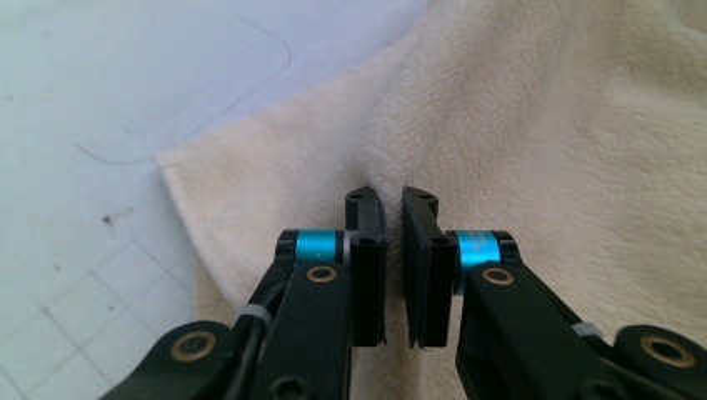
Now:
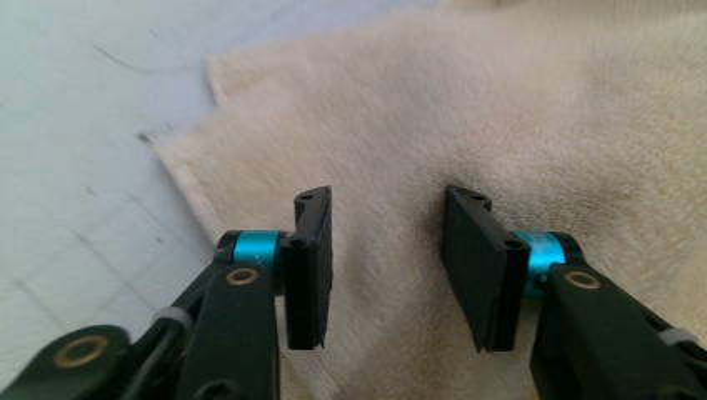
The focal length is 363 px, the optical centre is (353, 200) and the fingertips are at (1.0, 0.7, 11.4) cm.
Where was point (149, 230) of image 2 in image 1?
[103, 300]
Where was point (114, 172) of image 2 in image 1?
[78, 250]
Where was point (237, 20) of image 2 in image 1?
[197, 114]
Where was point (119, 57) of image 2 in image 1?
[95, 152]
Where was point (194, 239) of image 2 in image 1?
[141, 305]
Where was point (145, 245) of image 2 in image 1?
[98, 313]
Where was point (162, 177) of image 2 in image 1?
[119, 252]
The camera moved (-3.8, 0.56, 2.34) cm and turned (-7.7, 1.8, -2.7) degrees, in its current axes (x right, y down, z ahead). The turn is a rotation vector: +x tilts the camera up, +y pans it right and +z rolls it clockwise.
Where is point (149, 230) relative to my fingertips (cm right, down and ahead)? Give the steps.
Match in image 1: (103, 300)
Lens distortion: small
Corrected for the turn = (103, 300) rotated by (7.7, -1.8, 2.7) degrees = (89, 239)
Disparity in x = 89 - 149 = -60 px
Pixels from centre = 89 - 353 = -264 px
Depth = (focal length * move right - pixels from centre * move ahead) / disparity = (363 * (-3.8) - (-264) * 2.34) / (-60) = (-1379.4 - (-617.76)) / (-60) = -761.64 / (-60) = 12.7 cm
Right of the camera = (x - centre x) * depth / focal length = (149 - 353) * 12.7 / 363 = -7.1 cm
Down from the camera = (y - centre y) * depth / focal length = (230 - 200) * 12.7 / 363 = 1.0 cm
Offset = (right, down, depth) - fingertips = (-7.1, 1.0, 12.7) - (1.0, 0.7, 11.4) = (-8.1, 0.3, 1.3) cm
If I closed now, would that point be between the fingertips? no
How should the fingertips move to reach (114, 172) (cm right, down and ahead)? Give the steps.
Match in image 1: (78, 250)
Lens distortion: small
Corrected for the turn = (78, 250) rotated by (7.7, -1.8, 2.7) degrees = (61, 188)
Disparity in x = 61 - 114 = -53 px
Pixels from centre = 61 - 353 = -292 px
Depth = (focal length * move right - pixels from centre * move ahead) / disparity = (363 * (-3.8) - (-292) * 2.34) / (-53) = (-1379.4 - (-683.28)) / (-53) = -696.12 / (-53) = 13.1 cm
Right of the camera = (x - centre x) * depth / focal length = (114 - 353) * 13.1 / 363 = -8.6 cm
Down from the camera = (y - centre y) * depth / focal length = (172 - 200) * 13.1 / 363 = -1.0 cm
Offset = (right, down, depth) - fingertips = (-8.6, -1.0, 13.1) - (1.0, 0.7, 11.4) = (-9.6, -1.7, 1.7) cm
If I closed now, would that point be between the fingertips? no
